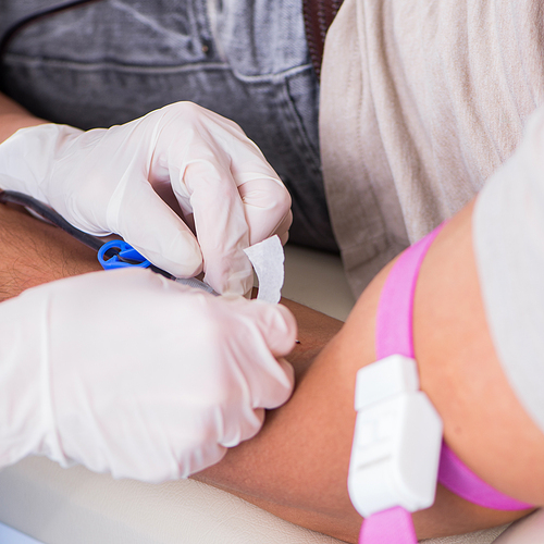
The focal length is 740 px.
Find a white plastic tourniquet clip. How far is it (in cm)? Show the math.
Location: (394, 440)
Edge pixels: (392, 355), (392, 507)
Apparent size = 507 − 355 = 152 px
Actual size ≈ 6.0 cm
Depth = focal length × actual size / apparent size = 740 × 6.0 / 152 = 29.2 cm
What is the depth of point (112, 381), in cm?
32.2
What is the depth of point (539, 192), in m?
0.268
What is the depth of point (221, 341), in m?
0.328
